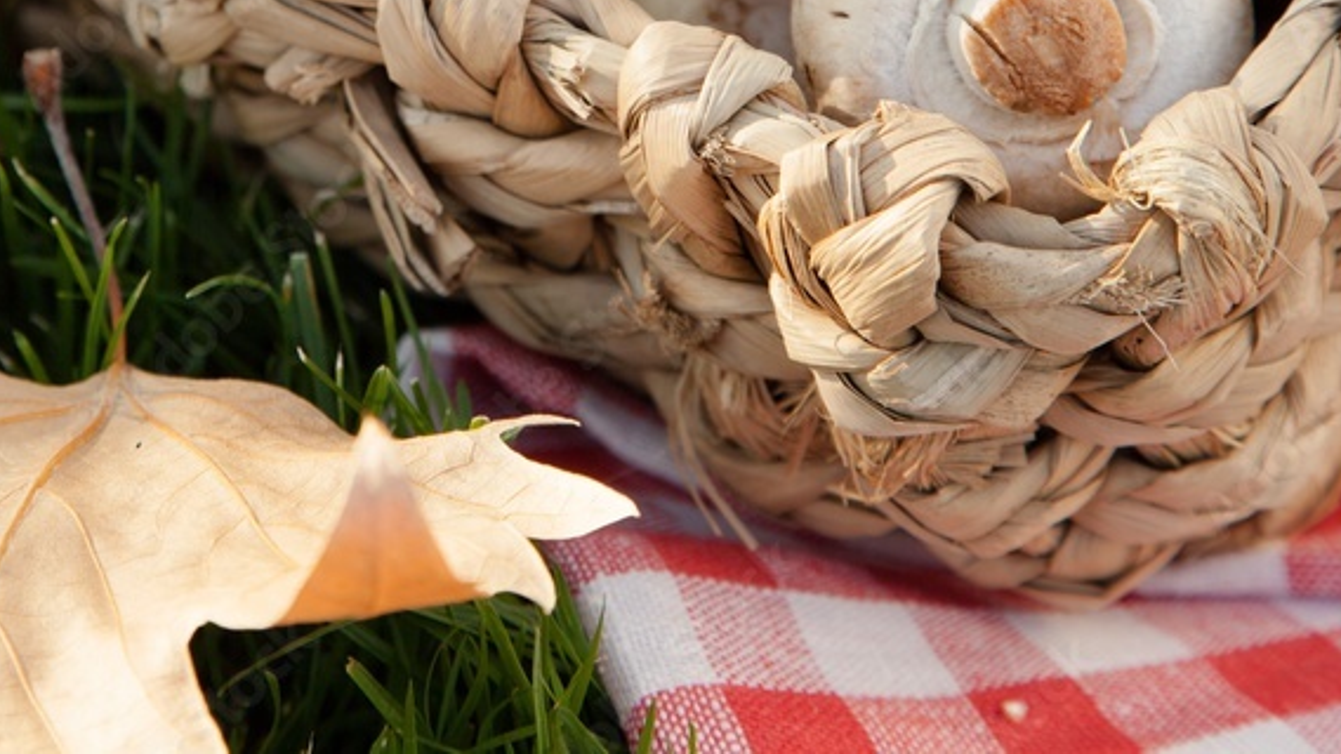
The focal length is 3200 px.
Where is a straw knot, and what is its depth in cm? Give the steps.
Location: (896, 302)
Endpoints: (849, 128), (943, 481)
Size in pixels = √((943 - 849)² + (481 - 128)²) = 365 px
Real size ≈ 3.3 cm
Distance from the camera = focal length · real size / size in pixels = 3200 · 3.3 / 365 = 28.9 cm
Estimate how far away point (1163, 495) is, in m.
0.315
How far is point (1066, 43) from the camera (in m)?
0.300
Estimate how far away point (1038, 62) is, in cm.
30.0
